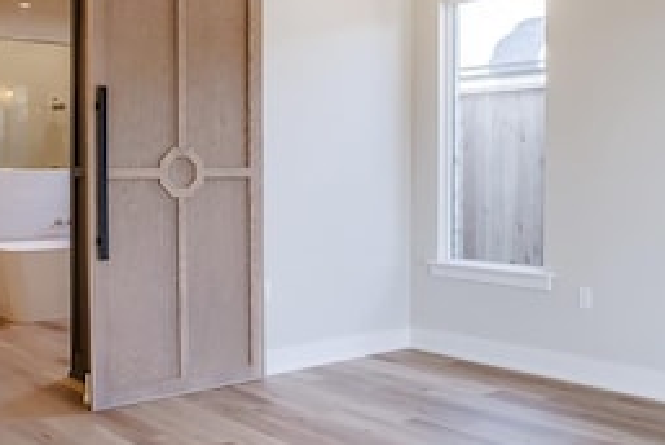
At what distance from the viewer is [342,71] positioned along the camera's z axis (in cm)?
533

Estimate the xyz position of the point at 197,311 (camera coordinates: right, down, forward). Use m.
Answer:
(-0.71, 0.47, 4.70)

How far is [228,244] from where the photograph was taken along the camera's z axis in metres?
4.82

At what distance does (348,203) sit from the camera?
5.40 metres

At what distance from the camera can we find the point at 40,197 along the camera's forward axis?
7564 millimetres

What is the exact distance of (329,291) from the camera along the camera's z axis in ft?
17.5

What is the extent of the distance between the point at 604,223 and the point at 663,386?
89 centimetres

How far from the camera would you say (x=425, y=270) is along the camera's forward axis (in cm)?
565

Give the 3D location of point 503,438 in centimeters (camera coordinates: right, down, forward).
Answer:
(75, 94, 378)

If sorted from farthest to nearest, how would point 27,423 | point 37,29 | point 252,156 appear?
point 37,29, point 252,156, point 27,423

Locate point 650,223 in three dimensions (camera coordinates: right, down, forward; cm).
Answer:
(165, 0, 442)

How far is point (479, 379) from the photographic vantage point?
487 cm

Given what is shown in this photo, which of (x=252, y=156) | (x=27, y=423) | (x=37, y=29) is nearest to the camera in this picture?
(x=27, y=423)

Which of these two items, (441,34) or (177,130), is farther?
(441,34)

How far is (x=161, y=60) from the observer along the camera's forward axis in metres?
4.54

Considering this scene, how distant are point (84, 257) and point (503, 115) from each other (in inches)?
102

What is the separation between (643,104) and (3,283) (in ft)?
16.1

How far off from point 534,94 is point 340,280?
163 centimetres

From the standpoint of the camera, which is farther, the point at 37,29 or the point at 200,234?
the point at 37,29

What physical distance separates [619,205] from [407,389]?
1.49 metres

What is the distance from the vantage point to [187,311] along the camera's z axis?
4.64 metres

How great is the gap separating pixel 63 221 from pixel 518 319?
4392mm
